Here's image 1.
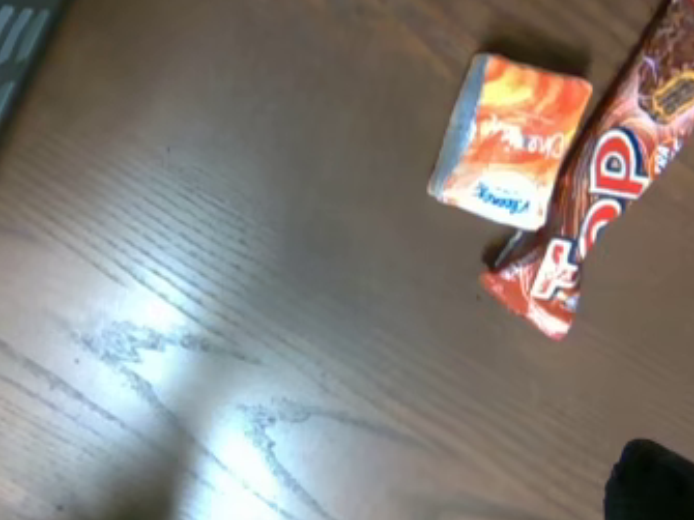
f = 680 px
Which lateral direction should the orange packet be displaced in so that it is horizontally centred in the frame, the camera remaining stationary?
Left

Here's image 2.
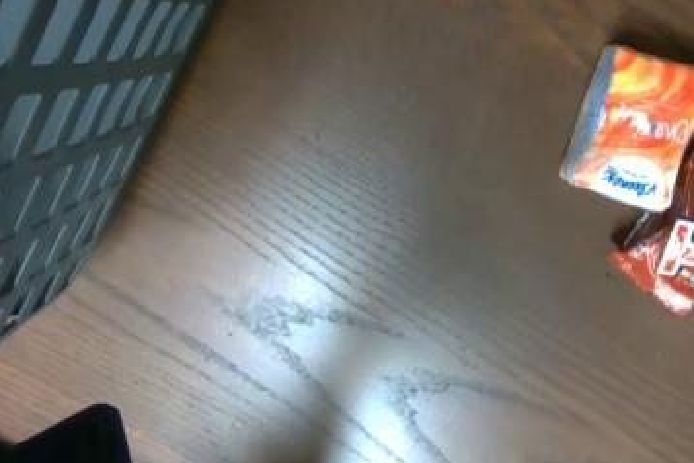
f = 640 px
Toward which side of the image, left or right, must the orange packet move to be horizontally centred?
Left

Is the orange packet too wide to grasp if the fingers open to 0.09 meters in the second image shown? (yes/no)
No

